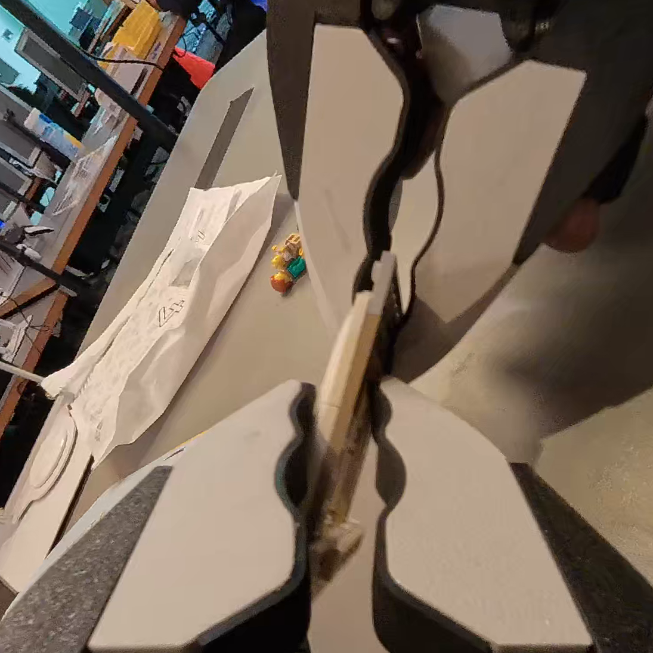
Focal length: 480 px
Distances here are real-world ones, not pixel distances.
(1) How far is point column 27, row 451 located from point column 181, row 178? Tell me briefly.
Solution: Approximately 51.4 inches.
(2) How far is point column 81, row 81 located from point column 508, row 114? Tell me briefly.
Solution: Approximately 125.2 inches.
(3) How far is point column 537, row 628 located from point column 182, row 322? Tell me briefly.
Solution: Approximately 12.7 inches.
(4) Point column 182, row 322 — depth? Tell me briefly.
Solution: That's 13.8 inches.
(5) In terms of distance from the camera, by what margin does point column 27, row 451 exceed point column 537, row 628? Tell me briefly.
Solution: Around 57.5 inches, I think.
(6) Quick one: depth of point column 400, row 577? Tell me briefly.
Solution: Depth: 2.6 inches.
